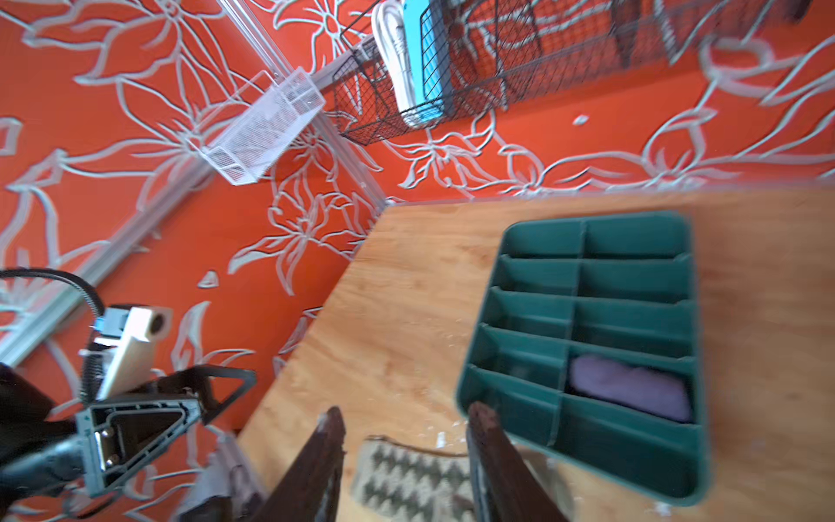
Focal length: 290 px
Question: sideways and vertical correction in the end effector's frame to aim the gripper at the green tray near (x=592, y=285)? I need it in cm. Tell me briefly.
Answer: Move the gripper 27.8 cm right and 14.8 cm down.

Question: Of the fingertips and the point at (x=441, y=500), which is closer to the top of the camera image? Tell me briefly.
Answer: The fingertips are closer to the top edge than the point at (x=441, y=500).

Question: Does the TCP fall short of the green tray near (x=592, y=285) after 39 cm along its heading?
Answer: nope

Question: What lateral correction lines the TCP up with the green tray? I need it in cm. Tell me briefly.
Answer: 27.8 cm right, approximately.

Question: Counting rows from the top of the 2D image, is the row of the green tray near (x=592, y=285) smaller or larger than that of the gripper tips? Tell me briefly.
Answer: The row number is smaller for the green tray near (x=592, y=285).

